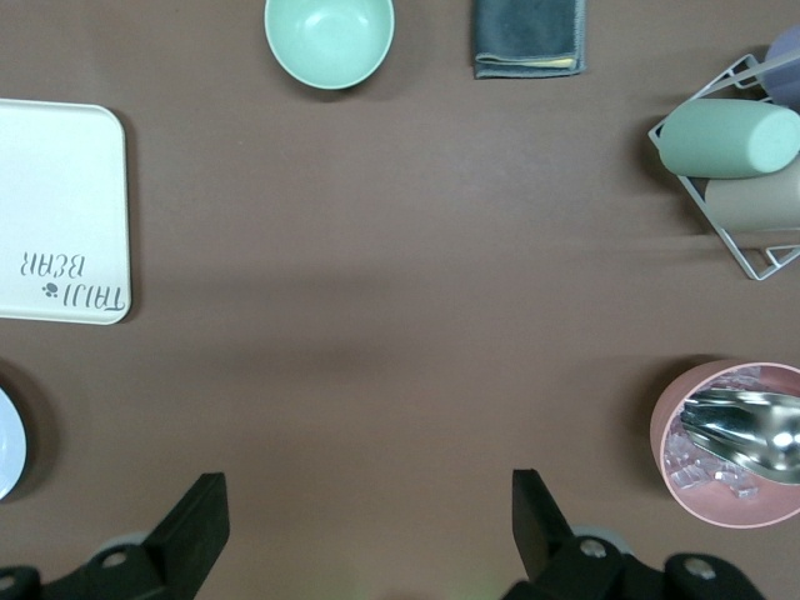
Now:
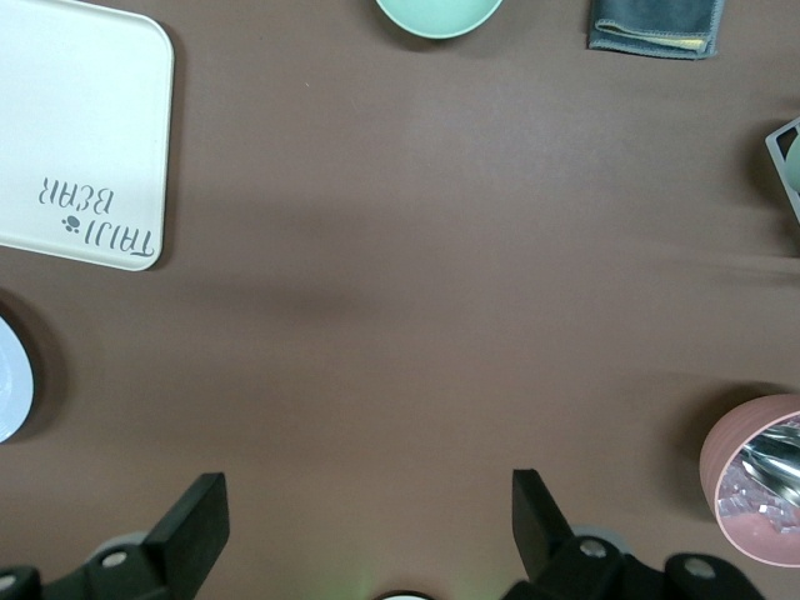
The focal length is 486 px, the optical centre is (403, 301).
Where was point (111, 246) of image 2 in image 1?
[87, 305]
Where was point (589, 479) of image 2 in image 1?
[554, 470]
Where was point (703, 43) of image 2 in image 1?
[572, 61]
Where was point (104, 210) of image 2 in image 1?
[78, 274]
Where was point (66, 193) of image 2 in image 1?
[44, 263]
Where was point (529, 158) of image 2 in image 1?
[442, 178]
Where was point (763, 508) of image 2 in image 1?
[718, 475]
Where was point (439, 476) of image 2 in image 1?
[411, 485]
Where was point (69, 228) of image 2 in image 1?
[49, 293]
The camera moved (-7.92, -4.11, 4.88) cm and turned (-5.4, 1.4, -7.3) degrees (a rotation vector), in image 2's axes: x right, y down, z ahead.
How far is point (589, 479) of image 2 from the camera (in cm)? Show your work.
In image 1: (554, 470)
Lens distortion: small
With the camera's turn undone = (554, 470) rotated by (5.4, -1.4, 7.3) degrees = (518, 436)
Shift in x = 518 - 589 = -71 px
Pixels from centre = 518 - 403 = 115 px
Depth = (focal length * move right - pixels from centre * move ahead) / shift = (486 * (-7.92) - 115 * 4.88) / (-71) = (-3849.12 - 561.2) / (-71) = -4410.32 / (-71) = 62.1 cm
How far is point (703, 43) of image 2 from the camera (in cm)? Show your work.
In image 1: (572, 61)
Lens distortion: small
With the camera's turn undone = (572, 61) rotated by (5.4, -1.4, 7.3) degrees = (600, 28)
Shift in x = 600 - 703 = -103 px
Pixels from centre = 600 - 403 = 197 px
Depth = (focal length * move right - pixels from centre * move ahead) / shift = (486 * (-7.92) - 197 * 4.88) / (-103) = (-3849.12 - 961.36) / (-103) = -4810.48 / (-103) = 46.7 cm
